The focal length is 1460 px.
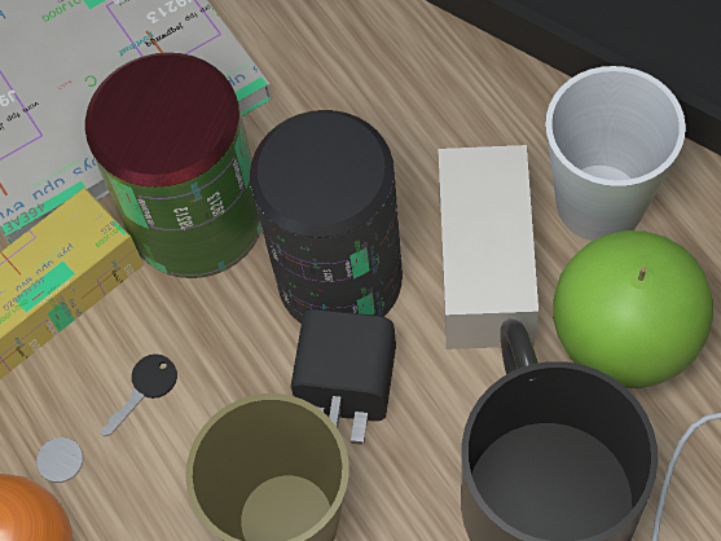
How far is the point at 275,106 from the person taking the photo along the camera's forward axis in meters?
0.821

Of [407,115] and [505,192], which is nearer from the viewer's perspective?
[505,192]

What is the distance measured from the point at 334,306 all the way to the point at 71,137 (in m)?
0.188

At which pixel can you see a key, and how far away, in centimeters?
(145,386), 75.1 centimeters

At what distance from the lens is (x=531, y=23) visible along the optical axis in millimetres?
798

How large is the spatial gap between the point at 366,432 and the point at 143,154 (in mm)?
179

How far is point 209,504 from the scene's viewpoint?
0.661m

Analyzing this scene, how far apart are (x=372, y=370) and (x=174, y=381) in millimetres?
112

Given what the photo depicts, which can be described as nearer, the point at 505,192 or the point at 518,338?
the point at 518,338

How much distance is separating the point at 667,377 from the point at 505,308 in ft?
0.277

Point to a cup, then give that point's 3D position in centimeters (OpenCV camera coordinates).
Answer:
[611, 145], at (13.3, -6.6, 77.2)

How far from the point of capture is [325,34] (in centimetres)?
83.9

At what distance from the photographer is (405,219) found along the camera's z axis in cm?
78.6

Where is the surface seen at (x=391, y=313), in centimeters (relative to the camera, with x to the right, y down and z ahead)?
(1.6, 2.3, 76.3)

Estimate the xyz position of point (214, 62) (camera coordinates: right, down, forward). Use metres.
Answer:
(-0.081, -0.116, 0.816)

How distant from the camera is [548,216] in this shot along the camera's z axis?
78.1 centimetres

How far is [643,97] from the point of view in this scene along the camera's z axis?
731 millimetres

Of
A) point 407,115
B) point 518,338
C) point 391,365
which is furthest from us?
point 407,115

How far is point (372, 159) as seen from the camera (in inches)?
26.09
